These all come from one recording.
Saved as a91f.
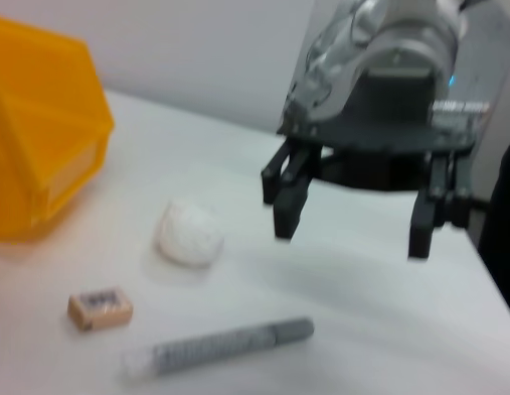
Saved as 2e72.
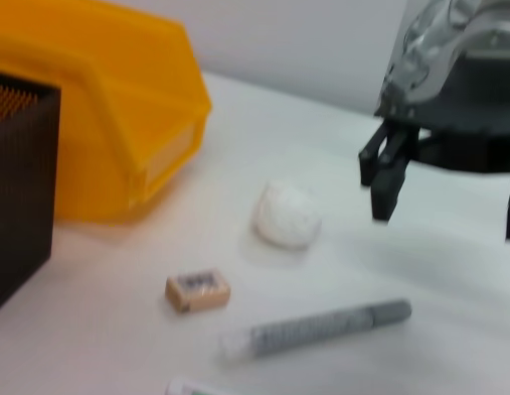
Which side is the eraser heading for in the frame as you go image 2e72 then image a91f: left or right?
left
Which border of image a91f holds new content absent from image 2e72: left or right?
right
